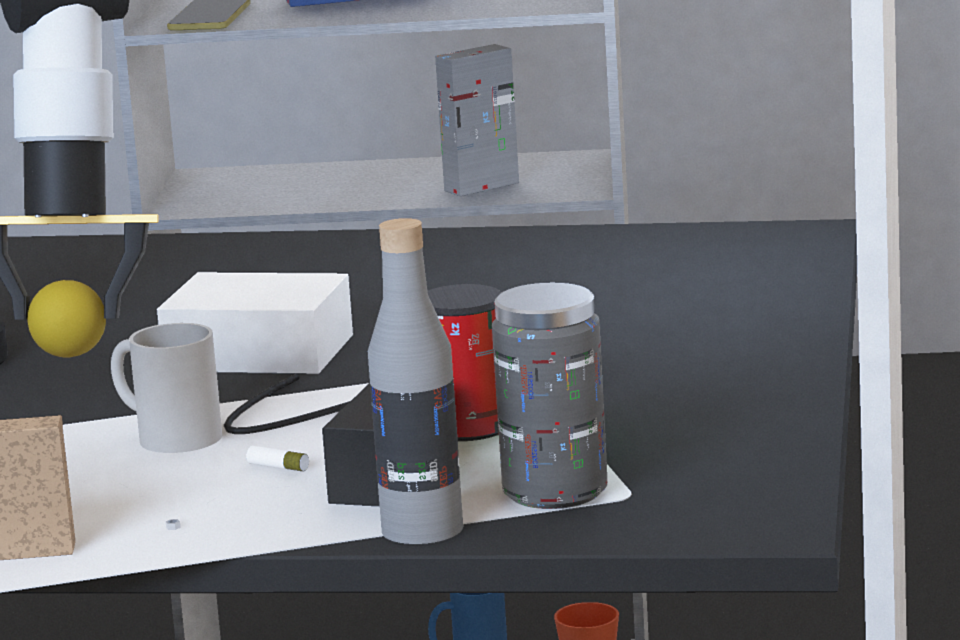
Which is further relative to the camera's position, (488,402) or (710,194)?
(710,194)

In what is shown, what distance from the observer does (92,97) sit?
2.071 meters

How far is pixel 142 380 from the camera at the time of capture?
7.472 feet

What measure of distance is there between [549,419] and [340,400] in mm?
338

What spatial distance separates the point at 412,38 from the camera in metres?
4.996

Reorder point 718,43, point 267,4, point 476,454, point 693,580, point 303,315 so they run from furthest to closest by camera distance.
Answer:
1. point 718,43
2. point 267,4
3. point 303,315
4. point 476,454
5. point 693,580

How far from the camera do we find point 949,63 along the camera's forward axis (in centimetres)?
495.7

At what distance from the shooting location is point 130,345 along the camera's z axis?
2.283 meters

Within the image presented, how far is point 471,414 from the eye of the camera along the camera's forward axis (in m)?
2.259

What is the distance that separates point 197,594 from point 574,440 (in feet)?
5.956

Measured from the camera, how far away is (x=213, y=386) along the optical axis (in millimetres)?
2293

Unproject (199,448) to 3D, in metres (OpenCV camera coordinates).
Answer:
(-0.224, 0.103, 2.290)

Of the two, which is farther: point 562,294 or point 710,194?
point 710,194

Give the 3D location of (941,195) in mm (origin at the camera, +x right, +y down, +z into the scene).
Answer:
(809, -218, 5028)

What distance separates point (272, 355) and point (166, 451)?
203mm

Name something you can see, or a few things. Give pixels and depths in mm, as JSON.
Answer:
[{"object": "battery", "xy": [278, 458], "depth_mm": 2229}]

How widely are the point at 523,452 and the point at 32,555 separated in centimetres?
36.5

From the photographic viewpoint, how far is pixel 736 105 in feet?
16.404
